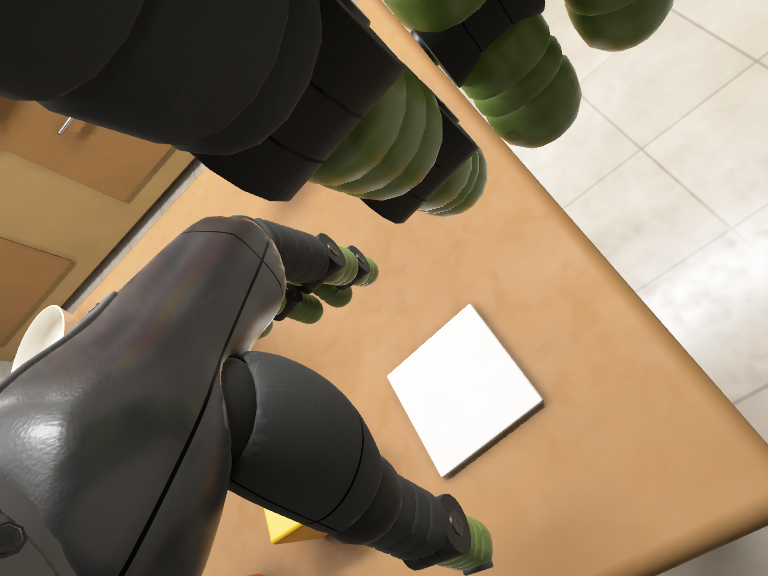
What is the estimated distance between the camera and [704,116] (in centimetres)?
117.4

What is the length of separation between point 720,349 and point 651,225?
32.3 centimetres

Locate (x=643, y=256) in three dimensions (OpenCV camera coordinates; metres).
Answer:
(0.616, -0.075, 1.157)

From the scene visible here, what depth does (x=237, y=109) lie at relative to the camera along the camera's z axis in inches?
1.23

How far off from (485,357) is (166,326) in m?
0.322

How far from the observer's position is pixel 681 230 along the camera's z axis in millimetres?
1126

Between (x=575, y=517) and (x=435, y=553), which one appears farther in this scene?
(x=575, y=517)

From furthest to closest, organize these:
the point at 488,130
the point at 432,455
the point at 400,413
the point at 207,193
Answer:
the point at 207,193 > the point at 488,130 > the point at 400,413 > the point at 432,455

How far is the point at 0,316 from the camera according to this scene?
2816 mm

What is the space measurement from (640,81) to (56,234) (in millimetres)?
2733

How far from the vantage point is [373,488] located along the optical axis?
113 millimetres

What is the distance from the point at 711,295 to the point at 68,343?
4.040ft

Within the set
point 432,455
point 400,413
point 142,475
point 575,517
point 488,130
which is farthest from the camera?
point 488,130

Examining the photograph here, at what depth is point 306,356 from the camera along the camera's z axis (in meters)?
0.508

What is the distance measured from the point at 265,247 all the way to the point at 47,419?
7.1 centimetres

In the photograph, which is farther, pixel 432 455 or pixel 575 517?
pixel 432 455

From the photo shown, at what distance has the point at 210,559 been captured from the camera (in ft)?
1.636

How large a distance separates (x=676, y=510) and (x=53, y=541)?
33.2 centimetres

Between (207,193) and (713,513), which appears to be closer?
(713,513)

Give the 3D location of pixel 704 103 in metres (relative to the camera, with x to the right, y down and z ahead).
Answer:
(0.778, -0.448, 1.183)

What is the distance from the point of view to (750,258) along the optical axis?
103.2cm

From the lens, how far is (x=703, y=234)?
1097 mm

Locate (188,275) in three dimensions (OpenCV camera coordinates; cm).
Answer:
(-4.2, -0.3, 10.5)
